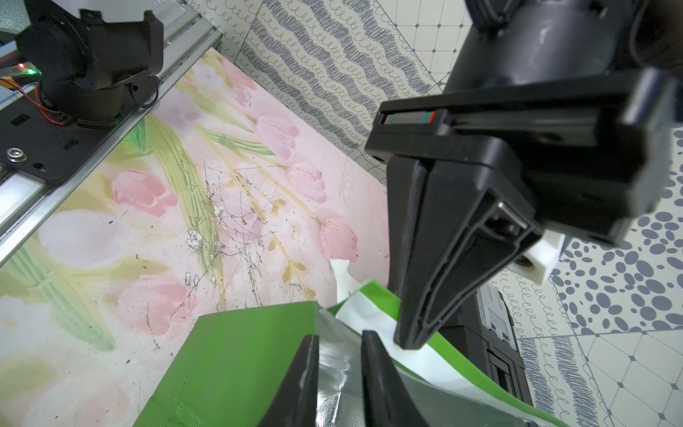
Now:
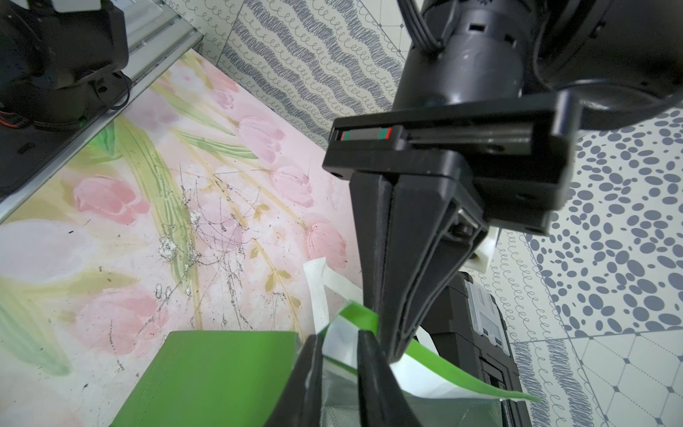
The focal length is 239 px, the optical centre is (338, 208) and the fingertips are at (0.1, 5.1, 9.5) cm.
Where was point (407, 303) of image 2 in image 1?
[431, 293]
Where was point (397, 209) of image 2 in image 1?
[429, 196]
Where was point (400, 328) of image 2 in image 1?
[422, 317]
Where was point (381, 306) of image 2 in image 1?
[404, 292]
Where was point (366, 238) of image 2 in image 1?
[396, 222]
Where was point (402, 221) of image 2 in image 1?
[433, 208]
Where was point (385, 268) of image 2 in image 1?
[412, 255]
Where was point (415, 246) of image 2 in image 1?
[444, 235]
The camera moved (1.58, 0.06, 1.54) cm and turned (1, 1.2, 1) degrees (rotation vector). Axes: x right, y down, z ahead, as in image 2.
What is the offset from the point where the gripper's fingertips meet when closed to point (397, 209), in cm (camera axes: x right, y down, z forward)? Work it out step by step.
Same point in image 1: (429, 196)
Lens distortion: small
Without the rotation = (429, 196) rotated by (-1, -1.2, -1) degrees = (423, 199)
Parallax in x = 423 − 397 = 26 px
Pixels from centre = 423 − 338 = 85 px
Depth = (focal length × move right − pixels from centre × move ahead) / parallax = (239 × 1.58 − 85 × 1.54) / 26 = (377.62 − 130.9) / 26 = 246.72 / 26 = 9.5 cm
Right of the camera = (x − centre x) × depth / focal length = (397 − 338) × 9.5 / 239 = 2.3 cm
Down from the camera = (y − centre y) × depth / focal length = (209 − 208) × 9.5 / 239 = 0.0 cm
From the fingertips = (right, down, depth) − fingertips = (2.3, 0.0, 9.5) − (0.1, 5.1, 9.5) = (2.2, -5.1, 0.0) cm
Between the fingers? no
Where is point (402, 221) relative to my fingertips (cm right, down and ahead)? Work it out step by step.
Same point in image 1: (433, 208)
Lens distortion: small
Without the rotation = (433, 208) rotated by (-1, -1.2, -1) degrees = (427, 211)
Parallax in x = 427 − 402 = 25 px
Pixels from centre = 427 − 338 = 89 px
Depth = (focal length × move right − pixels from centre × move ahead) / parallax = (239 × 1.58 − 89 × 1.54) / 25 = (377.62 − 137.06) / 25 = 240.56 / 25 = 9.6 cm
Right of the camera = (x − centre x) × depth / focal length = (402 − 338) × 9.6 / 239 = 2.6 cm
Down from the camera = (y − centre y) × depth / focal length = (221 − 208) × 9.6 / 239 = 0.5 cm
From the fingertips = (right, down, depth) − fingertips = (2.6, 0.5, 9.6) − (0.1, 5.1, 9.5) = (2.5, -4.6, 0.1) cm
Between the fingers? no
